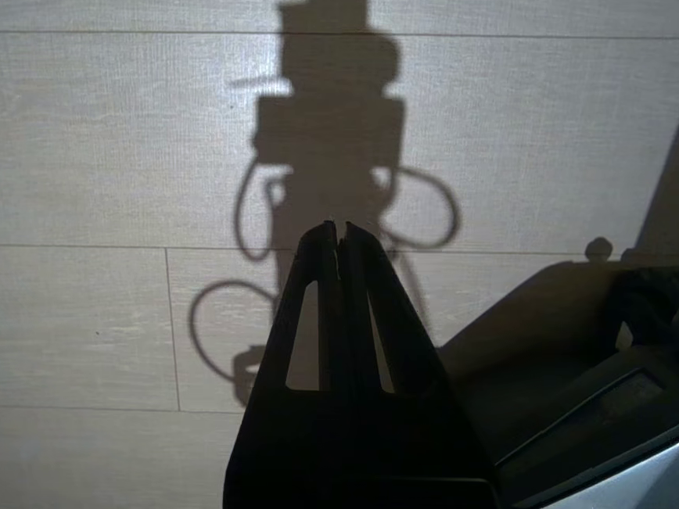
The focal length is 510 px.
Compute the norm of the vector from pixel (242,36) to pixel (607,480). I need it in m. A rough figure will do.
0.41 m
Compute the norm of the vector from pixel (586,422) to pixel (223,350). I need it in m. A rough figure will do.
0.33 m
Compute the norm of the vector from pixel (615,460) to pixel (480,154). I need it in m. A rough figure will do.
0.27 m
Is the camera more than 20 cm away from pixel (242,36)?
yes
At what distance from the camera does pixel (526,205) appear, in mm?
495 mm
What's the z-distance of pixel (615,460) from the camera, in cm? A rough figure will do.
31 cm
